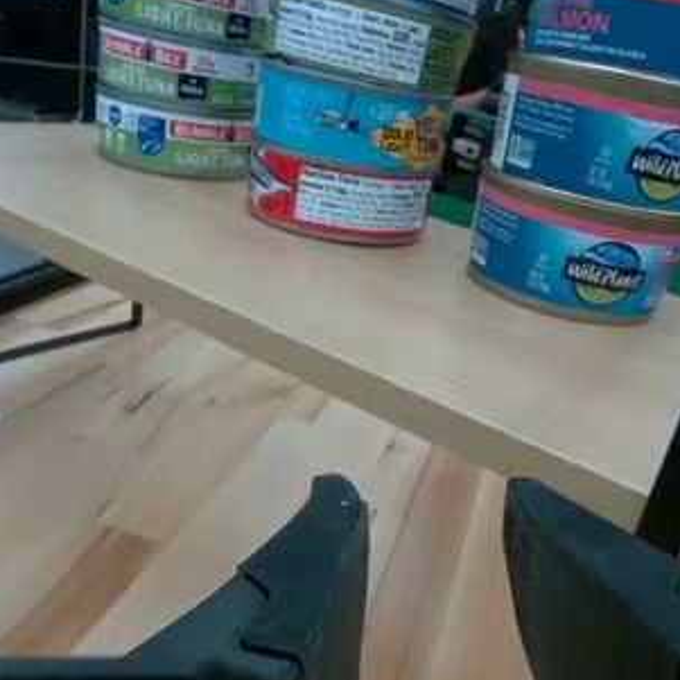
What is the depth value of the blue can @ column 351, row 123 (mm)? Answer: ~237 millimetres
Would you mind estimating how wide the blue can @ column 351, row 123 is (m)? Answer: ~0.026 metres
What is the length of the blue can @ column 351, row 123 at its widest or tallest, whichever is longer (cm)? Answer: ~6.4 centimetres
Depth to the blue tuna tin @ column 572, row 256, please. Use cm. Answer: ~22.1 centimetres
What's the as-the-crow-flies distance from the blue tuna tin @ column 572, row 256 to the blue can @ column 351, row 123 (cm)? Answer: ~8.3 centimetres
